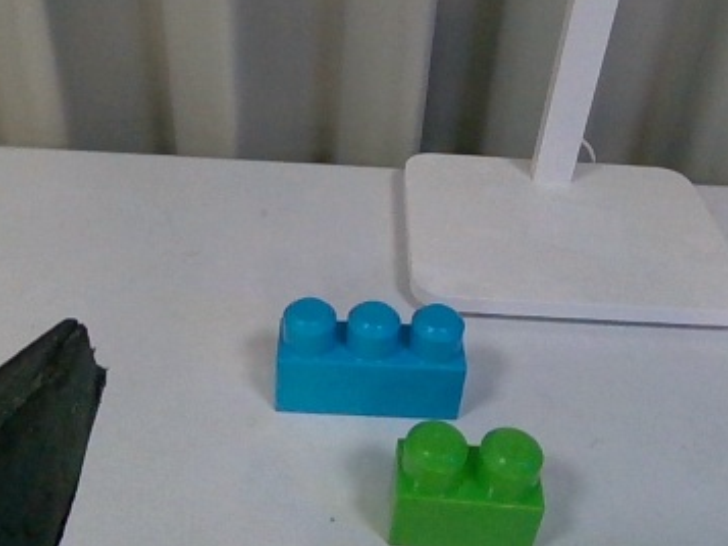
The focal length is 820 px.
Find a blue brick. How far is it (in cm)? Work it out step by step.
Location: (359, 365)
Endpoints: (278, 353), (466, 362)
Size in the image = √((466 - 278)² + (362 - 353)²) = 188 px
Real size ≈ 9.4 cm
Distance = focal length · real size / size in the image = 820 · 9.4 / 188 = 41.0 cm
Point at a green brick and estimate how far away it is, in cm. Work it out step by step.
Location: (463, 498)
Endpoints: (397, 482), (543, 495)
Size in the image = √((543 - 397)² + (495 - 482)²) = 147 px
Real size ≈ 6.3 cm
Distance = focal length · real size / size in the image = 820 · 6.3 / 147 = 35.1 cm
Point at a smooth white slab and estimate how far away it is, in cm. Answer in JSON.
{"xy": [622, 243], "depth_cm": 55.5}
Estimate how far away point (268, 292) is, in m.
0.516
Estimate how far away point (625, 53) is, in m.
0.656
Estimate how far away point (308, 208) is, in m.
0.606
